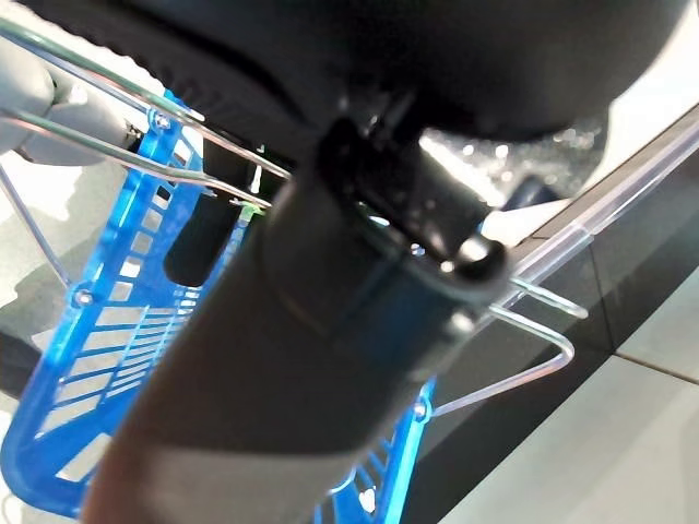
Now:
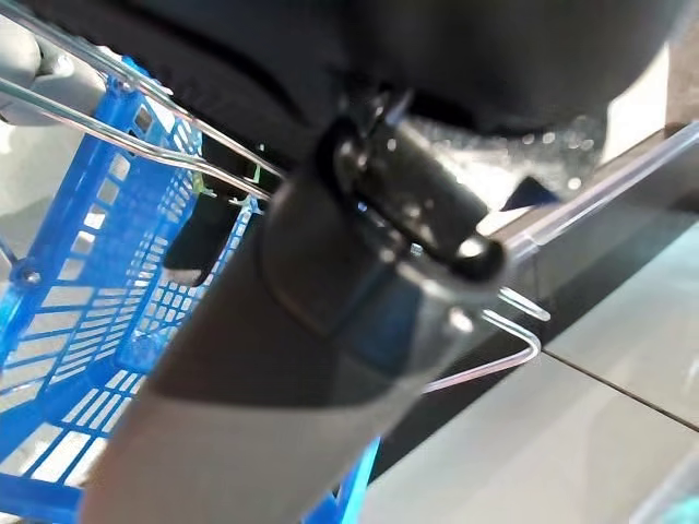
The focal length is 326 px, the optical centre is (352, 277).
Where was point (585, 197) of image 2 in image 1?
[633, 178]
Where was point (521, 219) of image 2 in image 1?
[566, 211]
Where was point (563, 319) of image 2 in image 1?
[634, 314]
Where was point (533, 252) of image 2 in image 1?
[588, 243]
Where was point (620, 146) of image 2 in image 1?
[664, 121]
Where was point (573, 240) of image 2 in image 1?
[631, 225]
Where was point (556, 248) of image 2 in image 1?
[613, 235]
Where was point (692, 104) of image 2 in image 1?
out of view
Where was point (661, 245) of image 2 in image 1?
out of view
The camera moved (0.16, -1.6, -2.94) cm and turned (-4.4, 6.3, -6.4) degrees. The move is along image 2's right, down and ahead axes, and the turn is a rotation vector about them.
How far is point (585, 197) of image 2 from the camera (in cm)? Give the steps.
In image 1: (633, 178)
Lens distortion: small
Corrected for the turn = (633, 178) rotated by (4.4, -6.3, 6.4) degrees = (591, 188)
Shift in y = 188 - 197 = -9 px, too small to triangulate
Depth ≈ 79.1 cm
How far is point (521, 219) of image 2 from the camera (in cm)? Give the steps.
In image 1: (566, 211)
Lens distortion: small
Corrected for the turn = (566, 211) rotated by (4.4, -6.3, 6.4) degrees = (528, 211)
Shift in y = 211 - 219 = -8 px, too small to triangulate
Depth ≈ 79.6 cm
